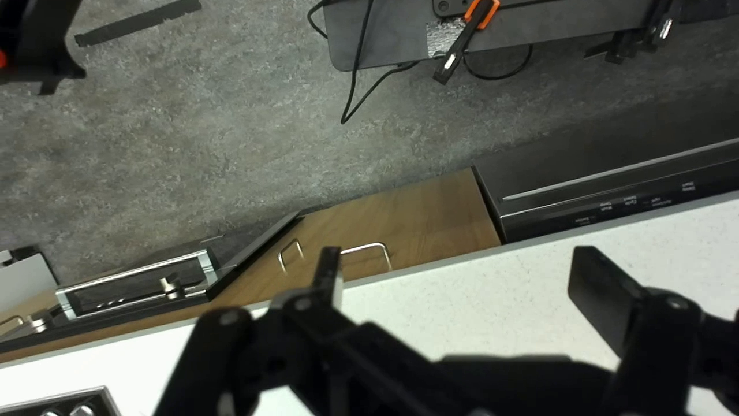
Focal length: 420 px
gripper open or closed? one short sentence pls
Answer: The gripper is open.
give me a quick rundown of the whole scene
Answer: The camera looks down over a white speckled countertop, with wood-fronted units with metal handles and a black appliance front below its edge. Beyond that is a mottled grey floor, with a dark grey platform carrying black cables and an orange-and-black clamp at the top. Black gripper parts fill much of the bottom of the frame.
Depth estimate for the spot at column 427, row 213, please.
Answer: About 91.1 centimetres
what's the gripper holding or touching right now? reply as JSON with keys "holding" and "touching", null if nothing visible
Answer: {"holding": null, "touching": null}
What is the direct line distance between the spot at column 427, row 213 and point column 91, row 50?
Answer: About 138.8 centimetres
